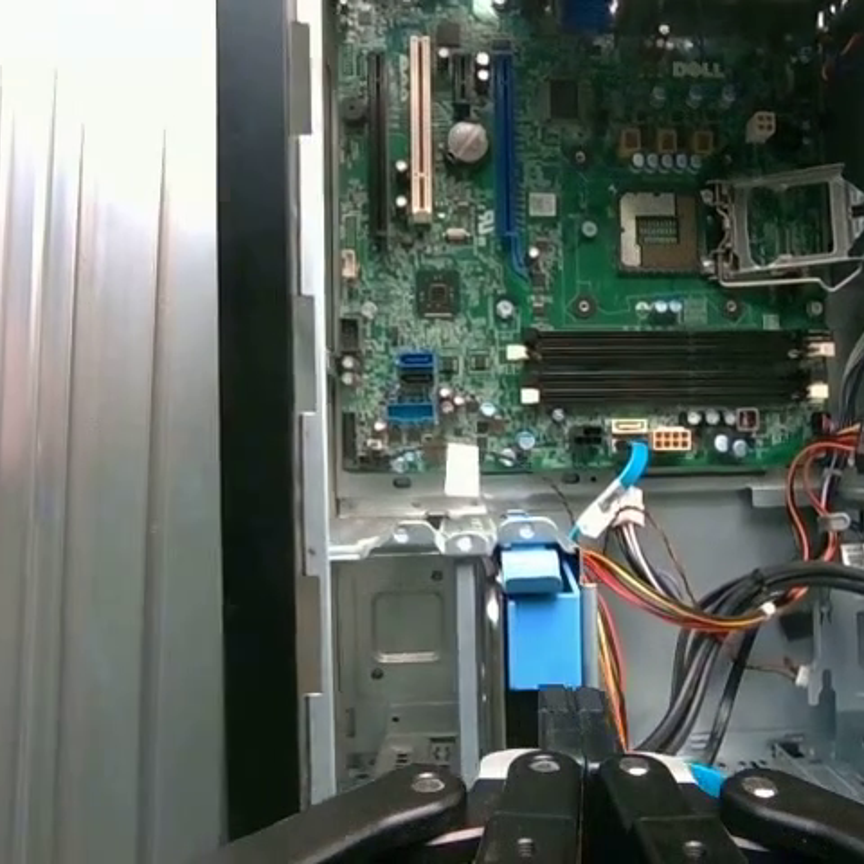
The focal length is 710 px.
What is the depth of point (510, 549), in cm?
20.7
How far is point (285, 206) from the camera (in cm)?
18.6
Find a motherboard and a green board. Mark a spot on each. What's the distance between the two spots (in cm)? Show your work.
Motherboard: at (600, 220), depth ≈ 35.2 cm
Green board: at (587, 98), depth ≈ 35.2 cm
Gap in the image plane ≈ 6.2 cm
Depth gap = 35.2 - 35.2 = 0.0 cm
Straight-line distance = √(gap in the image plane² + depth gap²) = √(6.2² + 0.0²) = 6.2 cm
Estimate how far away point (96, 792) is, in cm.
34.5
